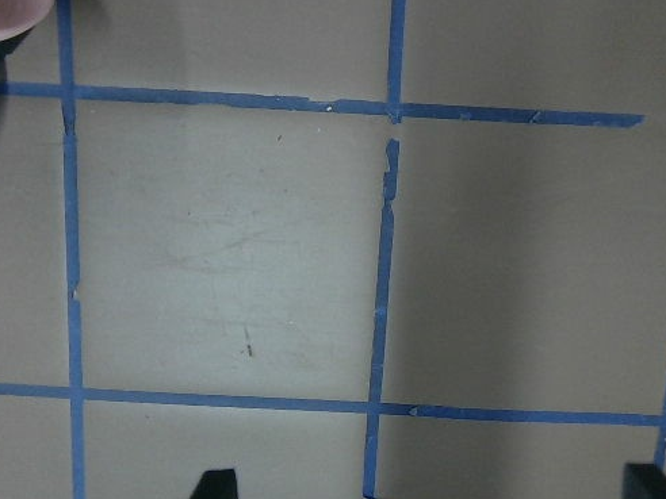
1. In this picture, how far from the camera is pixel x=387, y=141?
472 millimetres
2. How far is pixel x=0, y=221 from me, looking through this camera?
502 millimetres
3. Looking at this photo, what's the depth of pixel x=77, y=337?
522 millimetres
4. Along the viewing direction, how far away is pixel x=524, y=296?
495 millimetres
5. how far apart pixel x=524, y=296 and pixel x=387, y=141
164 millimetres
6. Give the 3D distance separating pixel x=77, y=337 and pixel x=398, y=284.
259 millimetres
